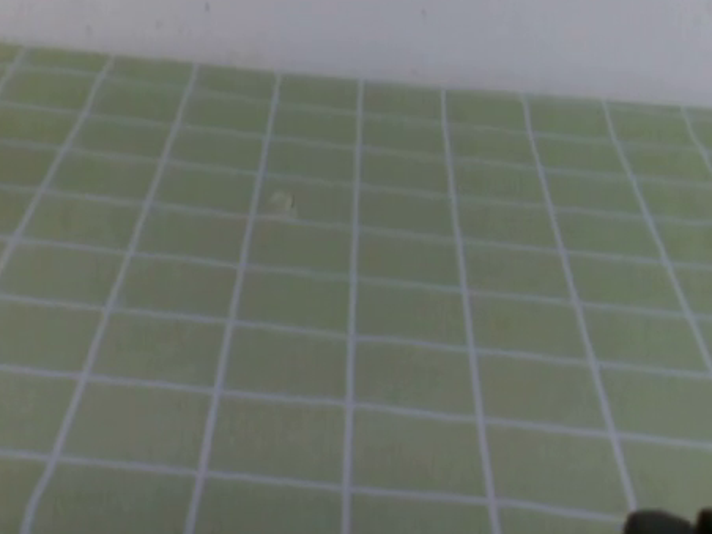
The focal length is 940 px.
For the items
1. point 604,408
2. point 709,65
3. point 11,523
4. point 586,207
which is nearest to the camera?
point 11,523

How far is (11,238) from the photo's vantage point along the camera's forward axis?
0.390m

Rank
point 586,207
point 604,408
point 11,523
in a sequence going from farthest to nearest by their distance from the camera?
point 586,207, point 604,408, point 11,523

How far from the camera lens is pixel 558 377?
0.385 metres

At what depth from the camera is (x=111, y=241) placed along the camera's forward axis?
40.1cm

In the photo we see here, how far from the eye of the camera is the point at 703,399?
15.41 inches

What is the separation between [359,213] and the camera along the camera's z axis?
45.6 cm

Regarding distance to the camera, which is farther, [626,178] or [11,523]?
[626,178]

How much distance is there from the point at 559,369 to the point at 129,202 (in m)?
0.202

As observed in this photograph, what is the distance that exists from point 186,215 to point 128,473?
154 millimetres

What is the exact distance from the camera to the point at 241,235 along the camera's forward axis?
16.68 inches

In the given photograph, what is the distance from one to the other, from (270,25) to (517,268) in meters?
0.232

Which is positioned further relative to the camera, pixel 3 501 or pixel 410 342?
pixel 410 342

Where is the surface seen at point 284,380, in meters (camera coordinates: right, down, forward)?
(-0.027, 0.043, 0.353)

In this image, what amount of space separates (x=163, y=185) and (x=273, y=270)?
0.078 metres

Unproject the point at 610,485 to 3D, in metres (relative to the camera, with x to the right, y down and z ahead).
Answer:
(0.090, 0.078, 0.342)

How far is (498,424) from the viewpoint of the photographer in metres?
0.356

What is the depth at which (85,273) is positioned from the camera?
38.1 cm

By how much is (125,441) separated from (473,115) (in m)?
0.321

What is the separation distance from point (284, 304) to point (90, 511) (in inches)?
5.08

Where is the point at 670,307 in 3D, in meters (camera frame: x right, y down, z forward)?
(0.141, 0.019, 0.439)

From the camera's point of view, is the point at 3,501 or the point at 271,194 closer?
the point at 3,501

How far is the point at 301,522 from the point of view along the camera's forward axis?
0.991 ft
